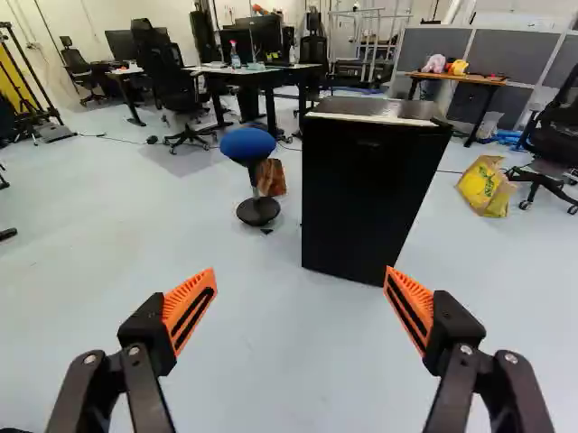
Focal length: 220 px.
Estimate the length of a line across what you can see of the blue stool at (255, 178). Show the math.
True size ≈ 57.5 cm
Edges: (243, 128), (267, 222)
Apparent size = √((267 − 243)² + (222 − 128)²) = 97 px
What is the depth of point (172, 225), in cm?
150.7
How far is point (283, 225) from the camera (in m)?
1.491
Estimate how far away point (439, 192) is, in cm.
176.9
